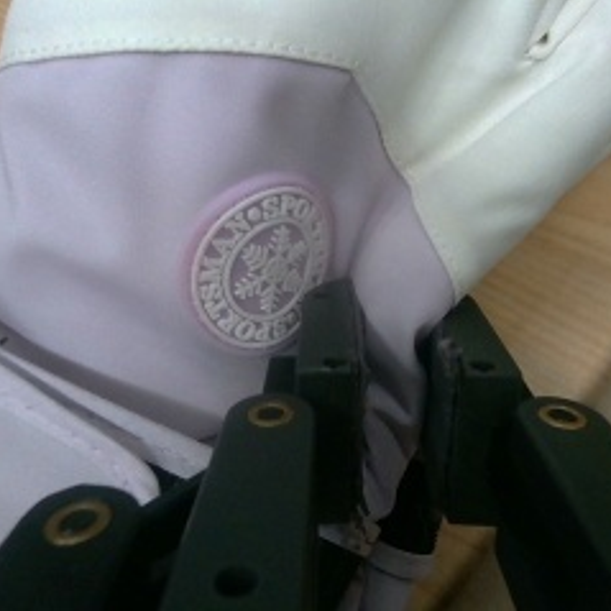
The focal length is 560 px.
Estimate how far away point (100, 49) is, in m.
0.073
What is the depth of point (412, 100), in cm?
8.4
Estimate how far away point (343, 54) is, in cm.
7.7
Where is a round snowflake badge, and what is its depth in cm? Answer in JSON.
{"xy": [259, 269], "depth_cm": 8.5}
